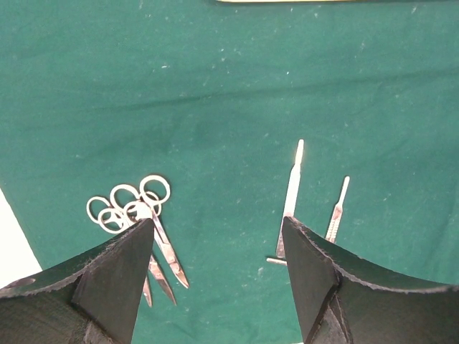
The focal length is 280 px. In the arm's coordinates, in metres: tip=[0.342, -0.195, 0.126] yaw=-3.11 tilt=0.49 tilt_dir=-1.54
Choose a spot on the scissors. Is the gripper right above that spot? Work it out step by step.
Scissors: pixel (145, 206)
Where the gripper would land: (222, 159)
Offset right in the image ≈ -0.071 m
Offset up in the image ≈ -0.045 m
Image right, in the arm's axes = (cos(yaw), sin(yaw)) = (cos(-3.11), sin(-3.11)) = (-1.000, -0.032)
Image up, in the arm's axes = (-sin(yaw), cos(yaw)) = (0.032, -1.000)
Move = offset right * image right + offset up * image up = -0.071 * (-1.000, -0.032) + (-0.045) * (0.032, -1.000) = (0.070, 0.047) m
New position = tip + move = (0.342, -0.195) + (0.070, 0.047) = (0.412, -0.148) m
Length of the move = sqrt(0.070^2 + 0.047^2) = 0.084 m
Lined up (within 0.02 m)? 0.084 >= 0.02, so no
